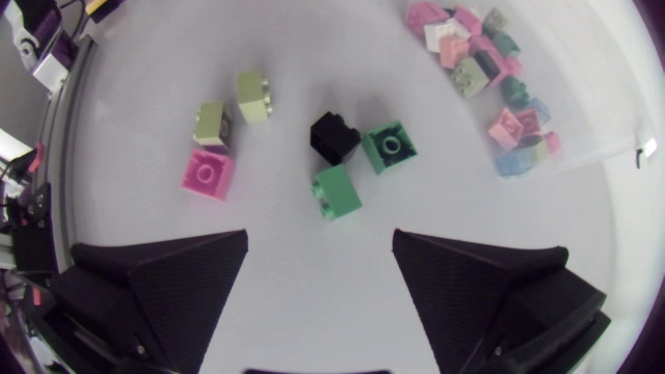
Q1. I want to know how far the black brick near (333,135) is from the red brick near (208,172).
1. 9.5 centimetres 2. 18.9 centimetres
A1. 1

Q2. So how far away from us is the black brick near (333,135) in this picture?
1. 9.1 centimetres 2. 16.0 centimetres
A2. 2

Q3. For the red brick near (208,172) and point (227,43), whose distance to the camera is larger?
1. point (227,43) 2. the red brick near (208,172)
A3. 1

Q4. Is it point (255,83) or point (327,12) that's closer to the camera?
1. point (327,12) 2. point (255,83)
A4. 2

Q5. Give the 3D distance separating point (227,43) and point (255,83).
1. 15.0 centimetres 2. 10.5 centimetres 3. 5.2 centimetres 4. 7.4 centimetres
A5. 2

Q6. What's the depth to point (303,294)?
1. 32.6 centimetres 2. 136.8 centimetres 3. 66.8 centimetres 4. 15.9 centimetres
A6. 4

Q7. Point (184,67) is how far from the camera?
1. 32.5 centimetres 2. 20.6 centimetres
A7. 2

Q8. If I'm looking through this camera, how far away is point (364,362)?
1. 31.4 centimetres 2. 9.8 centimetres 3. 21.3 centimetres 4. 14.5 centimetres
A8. 4

